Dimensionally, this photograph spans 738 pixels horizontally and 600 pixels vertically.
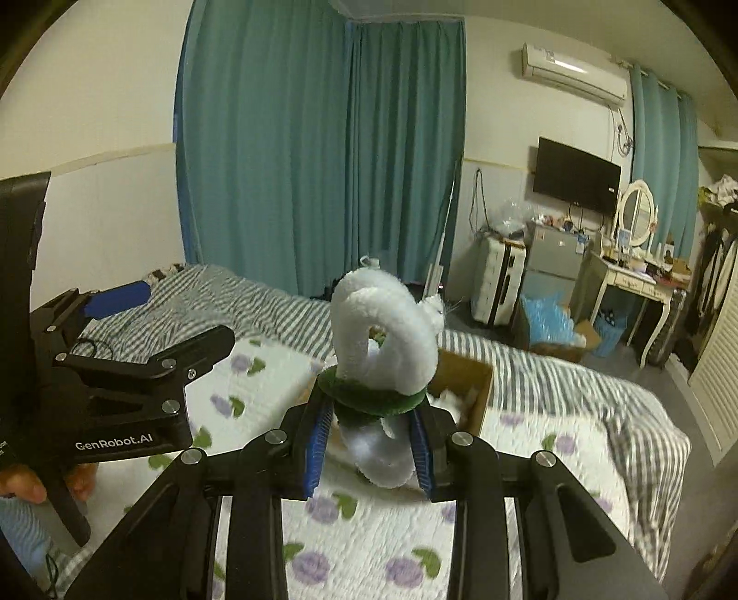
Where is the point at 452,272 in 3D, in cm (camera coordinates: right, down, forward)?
(68.3, -30.8, 223.3)

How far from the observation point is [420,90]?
169.2 centimetres

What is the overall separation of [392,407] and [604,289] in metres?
2.094

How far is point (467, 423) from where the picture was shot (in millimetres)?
387

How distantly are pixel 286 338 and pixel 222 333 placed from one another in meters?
0.489

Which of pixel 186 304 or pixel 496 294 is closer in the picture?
pixel 186 304

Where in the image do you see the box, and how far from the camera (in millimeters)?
(466, 374), 418 millimeters

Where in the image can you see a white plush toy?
(385,333)

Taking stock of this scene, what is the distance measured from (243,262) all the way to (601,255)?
7.595 feet

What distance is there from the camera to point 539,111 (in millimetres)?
1423

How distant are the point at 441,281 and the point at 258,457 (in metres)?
2.336

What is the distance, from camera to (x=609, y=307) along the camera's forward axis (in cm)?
163.6

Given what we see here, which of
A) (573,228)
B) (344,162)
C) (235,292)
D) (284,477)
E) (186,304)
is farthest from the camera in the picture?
(344,162)

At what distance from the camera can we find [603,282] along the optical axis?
1422 millimetres

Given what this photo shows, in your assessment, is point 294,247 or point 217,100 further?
point 294,247

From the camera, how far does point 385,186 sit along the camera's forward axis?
2.162 m

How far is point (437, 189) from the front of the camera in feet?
6.690

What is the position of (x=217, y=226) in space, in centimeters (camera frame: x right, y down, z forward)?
(-67.7, -37.7, 111.9)

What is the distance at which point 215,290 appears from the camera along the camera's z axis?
30.42 inches
